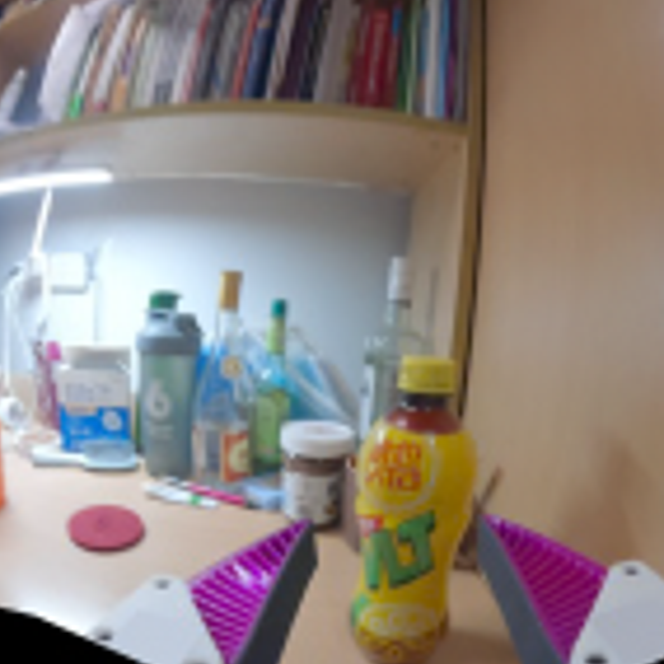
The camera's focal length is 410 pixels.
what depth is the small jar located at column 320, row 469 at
about 408 millimetres
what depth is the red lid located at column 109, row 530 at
about 333 millimetres
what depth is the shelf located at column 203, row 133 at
about 465 millimetres
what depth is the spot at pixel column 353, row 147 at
about 499 millimetres
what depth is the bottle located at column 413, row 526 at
about 196 millimetres
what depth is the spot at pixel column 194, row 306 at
about 796 millimetres
